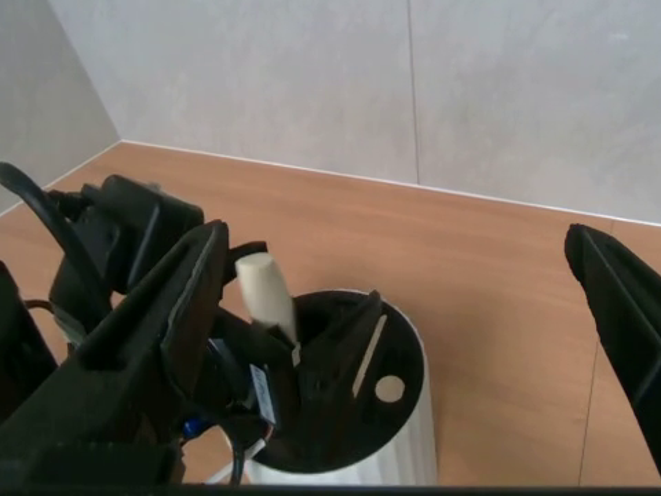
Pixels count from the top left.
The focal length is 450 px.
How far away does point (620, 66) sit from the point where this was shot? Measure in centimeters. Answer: about 51.4 cm
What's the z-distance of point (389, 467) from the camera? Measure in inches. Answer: about 11.0 in
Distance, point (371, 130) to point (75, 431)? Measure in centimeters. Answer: about 73.7 cm
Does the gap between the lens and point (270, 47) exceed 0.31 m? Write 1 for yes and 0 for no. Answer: 1
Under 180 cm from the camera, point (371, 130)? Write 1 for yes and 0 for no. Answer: 1
